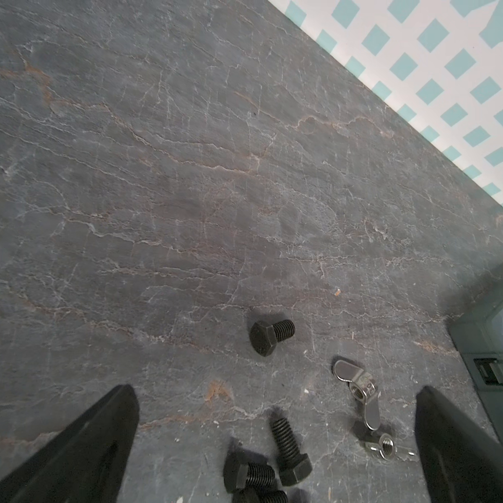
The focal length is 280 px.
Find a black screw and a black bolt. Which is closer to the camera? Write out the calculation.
Black screw: at (243, 474), depth: about 17.1 cm
Black bolt: at (265, 334), depth: about 20.5 cm
Compare the depths: 17.1 < 20.5
Answer: black screw
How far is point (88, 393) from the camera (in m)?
0.164
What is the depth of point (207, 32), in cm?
31.4
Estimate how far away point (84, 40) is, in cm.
23.9
